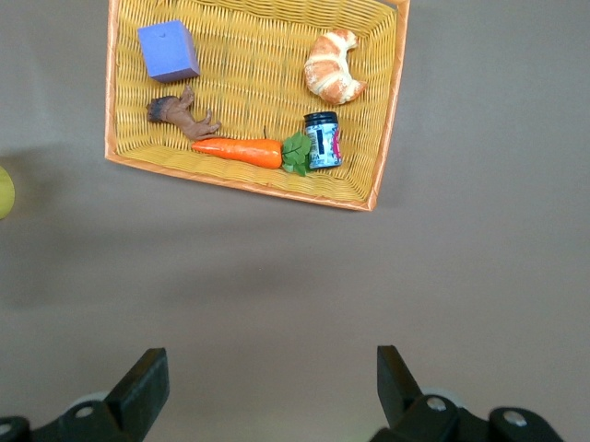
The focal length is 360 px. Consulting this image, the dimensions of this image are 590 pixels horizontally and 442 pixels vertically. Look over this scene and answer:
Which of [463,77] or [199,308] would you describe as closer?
[463,77]

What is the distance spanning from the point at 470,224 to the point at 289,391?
1.320 ft

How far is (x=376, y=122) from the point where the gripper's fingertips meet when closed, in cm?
40.7

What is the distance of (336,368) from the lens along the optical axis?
58.8cm

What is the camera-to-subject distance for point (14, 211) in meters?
0.572

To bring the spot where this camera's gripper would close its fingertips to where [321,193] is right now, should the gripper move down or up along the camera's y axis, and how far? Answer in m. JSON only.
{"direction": "up", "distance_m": 0.101}

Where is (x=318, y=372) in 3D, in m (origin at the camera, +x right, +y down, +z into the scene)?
(0.035, 0.249, 0.590)

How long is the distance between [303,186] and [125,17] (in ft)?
1.082

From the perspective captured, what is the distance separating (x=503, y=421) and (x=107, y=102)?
541 millimetres

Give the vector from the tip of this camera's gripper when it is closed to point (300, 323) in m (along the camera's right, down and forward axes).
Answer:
(0.015, 0.105, 0.415)

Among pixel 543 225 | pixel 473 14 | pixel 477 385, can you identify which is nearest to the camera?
pixel 473 14

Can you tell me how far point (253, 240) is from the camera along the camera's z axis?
1.848 ft

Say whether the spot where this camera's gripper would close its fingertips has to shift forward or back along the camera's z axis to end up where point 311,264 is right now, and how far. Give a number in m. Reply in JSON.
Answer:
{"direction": "forward", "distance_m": 0.402}

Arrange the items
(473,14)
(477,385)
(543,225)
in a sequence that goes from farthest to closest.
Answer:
(477,385)
(543,225)
(473,14)

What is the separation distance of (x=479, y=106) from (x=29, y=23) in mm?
685

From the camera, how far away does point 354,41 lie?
496 millimetres

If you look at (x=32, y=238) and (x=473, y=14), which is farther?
(x=32, y=238)

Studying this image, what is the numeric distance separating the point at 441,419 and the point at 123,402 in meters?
0.097

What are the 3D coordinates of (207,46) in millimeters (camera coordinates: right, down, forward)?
(-133, -262, 527)

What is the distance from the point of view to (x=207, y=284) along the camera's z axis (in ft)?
1.886

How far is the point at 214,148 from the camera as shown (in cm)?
53.4

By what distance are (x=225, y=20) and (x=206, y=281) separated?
1.305 ft

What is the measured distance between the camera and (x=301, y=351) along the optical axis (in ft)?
1.922

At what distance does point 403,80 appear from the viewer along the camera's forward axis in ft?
1.724

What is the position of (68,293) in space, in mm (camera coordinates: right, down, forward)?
(-379, 117, 585)

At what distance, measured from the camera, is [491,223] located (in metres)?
0.549
